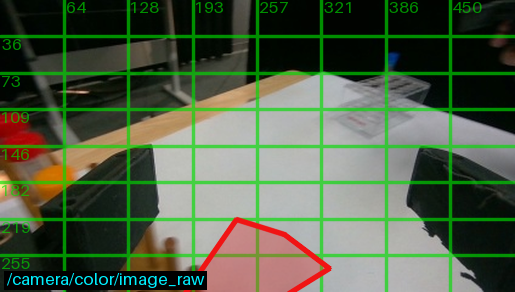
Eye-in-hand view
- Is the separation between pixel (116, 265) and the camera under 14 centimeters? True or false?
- true
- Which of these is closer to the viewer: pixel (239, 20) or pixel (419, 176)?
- pixel (419, 176)
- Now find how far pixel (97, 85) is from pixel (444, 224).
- 231.3 centimeters
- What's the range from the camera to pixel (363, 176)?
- 37.7 centimeters
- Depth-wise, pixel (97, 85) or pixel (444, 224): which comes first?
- pixel (444, 224)
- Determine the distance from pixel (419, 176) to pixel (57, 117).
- 178.2 centimeters
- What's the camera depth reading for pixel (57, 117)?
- 143.6 centimeters
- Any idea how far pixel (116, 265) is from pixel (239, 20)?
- 296.6 centimeters
